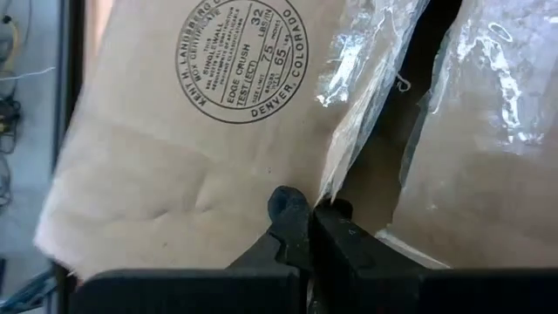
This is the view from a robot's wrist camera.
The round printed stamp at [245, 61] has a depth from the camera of 135 millimetres.
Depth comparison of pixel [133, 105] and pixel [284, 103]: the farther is pixel [133, 105].
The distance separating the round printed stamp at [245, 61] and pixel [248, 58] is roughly 2 millimetres.
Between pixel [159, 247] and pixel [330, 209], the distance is 96 millimetres.
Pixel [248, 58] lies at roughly 135 millimetres from the camera.
